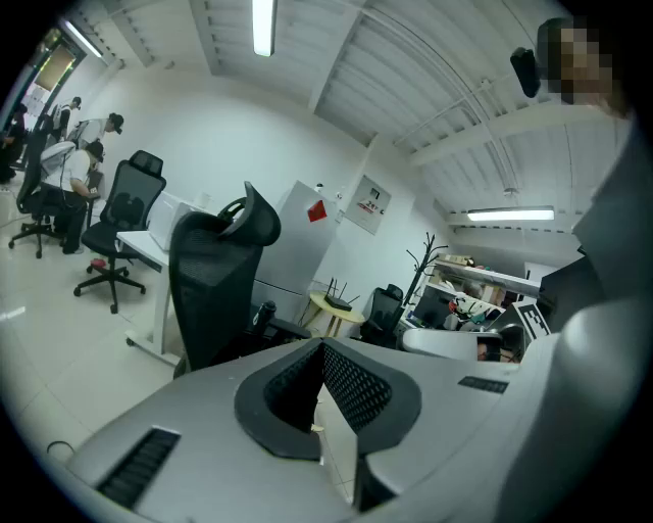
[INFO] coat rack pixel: (x=423, y=267)
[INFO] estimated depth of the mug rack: mug rack not found
